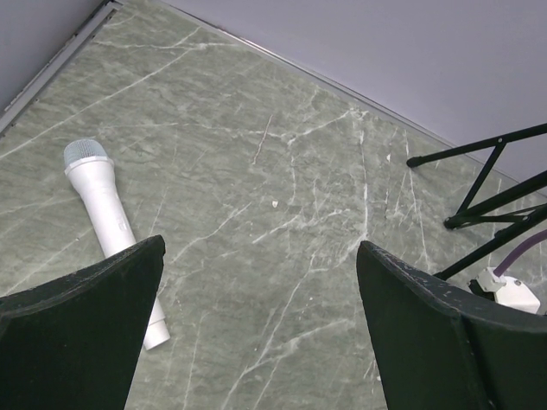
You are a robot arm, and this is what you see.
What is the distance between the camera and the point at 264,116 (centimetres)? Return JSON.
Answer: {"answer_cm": 54}
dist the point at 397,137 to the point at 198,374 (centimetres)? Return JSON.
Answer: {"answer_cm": 52}
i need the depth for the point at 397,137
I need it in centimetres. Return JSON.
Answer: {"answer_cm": 63}
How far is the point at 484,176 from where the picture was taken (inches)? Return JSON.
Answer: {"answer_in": 21}
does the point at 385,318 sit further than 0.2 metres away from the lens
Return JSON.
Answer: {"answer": false}
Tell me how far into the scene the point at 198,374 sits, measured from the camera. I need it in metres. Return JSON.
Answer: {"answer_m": 0.35}
